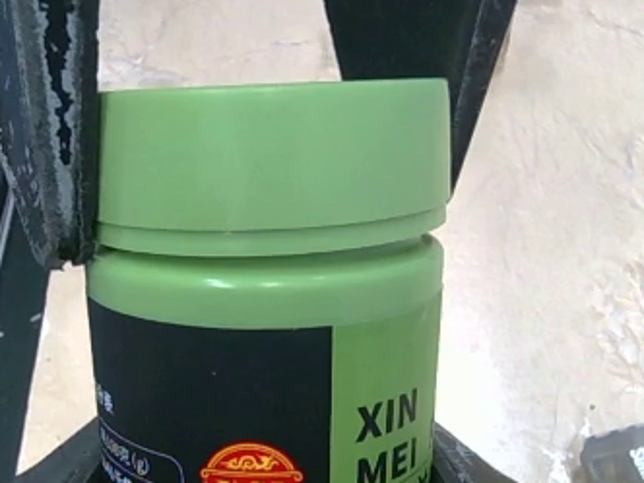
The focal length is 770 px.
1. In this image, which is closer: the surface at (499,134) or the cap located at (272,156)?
the cap located at (272,156)
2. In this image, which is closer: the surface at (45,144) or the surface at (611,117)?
the surface at (45,144)
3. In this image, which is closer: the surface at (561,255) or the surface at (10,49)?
the surface at (10,49)
